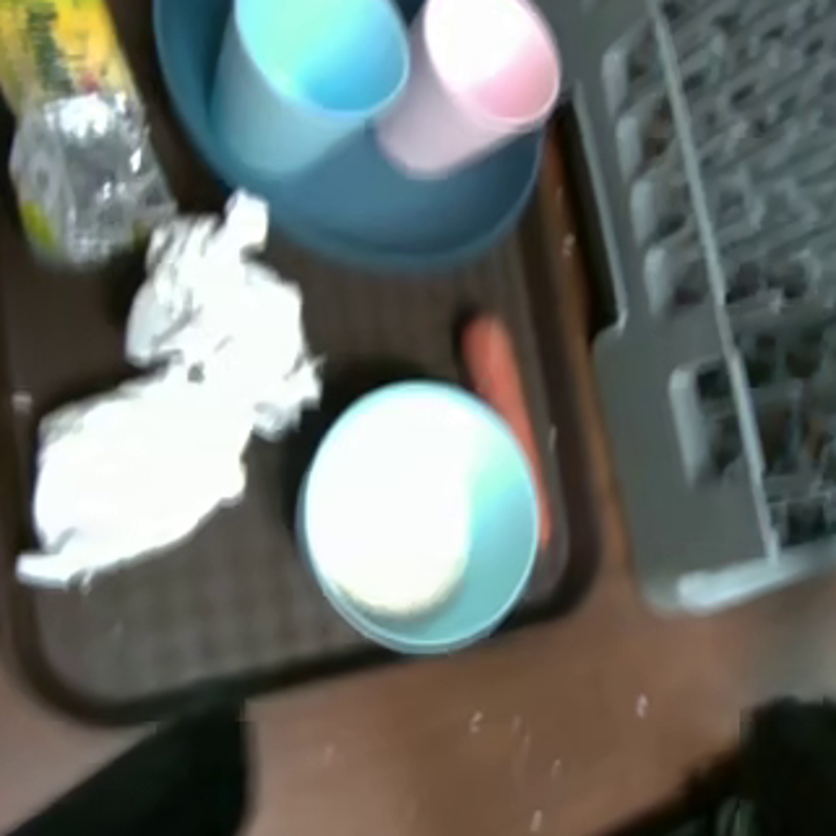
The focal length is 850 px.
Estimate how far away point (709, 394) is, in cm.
46.2
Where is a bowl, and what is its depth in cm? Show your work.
Location: (418, 423)
Opposite edges: (418, 384), (418, 652)
Size in pixels = 652 − 384 = 268 px
Physical size ≈ 12.2 cm
Distance = focal length × physical size / size in pixels = 850 × 12.2 / 268 = 38.7 cm
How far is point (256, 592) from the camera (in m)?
0.381
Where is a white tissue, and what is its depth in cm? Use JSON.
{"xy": [144, 444], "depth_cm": 34.2}
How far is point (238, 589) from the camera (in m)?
0.377
